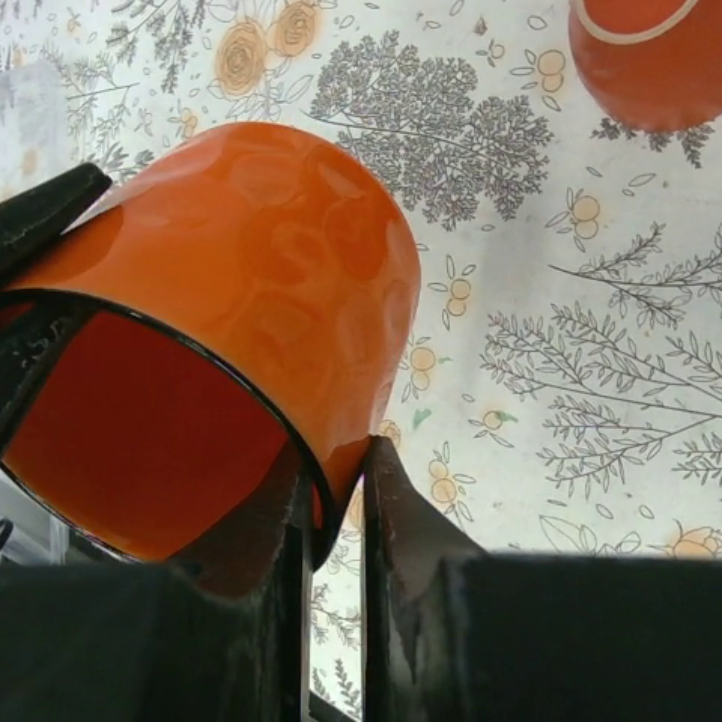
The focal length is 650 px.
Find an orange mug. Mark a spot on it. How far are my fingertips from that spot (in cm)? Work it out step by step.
Where the fingertips would meet: at (338, 448), depth: about 14.9 cm
Orange mug: at (244, 269), depth: about 11.6 cm
Ahead = object depth - fingertip depth = 11.6 - 14.9 = -3.3 cm
Right of the fingertips: about -1.7 cm
Down from the fingertips: about -3.6 cm
Straight-line distance = sqrt(ahead^2 + right^2 + down^2) = sqrt((-3.3)^2 + (-1.7)^2 + (-3.6)^2) = 5.2 cm
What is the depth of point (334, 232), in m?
0.13
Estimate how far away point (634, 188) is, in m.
0.24
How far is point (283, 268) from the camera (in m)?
0.12
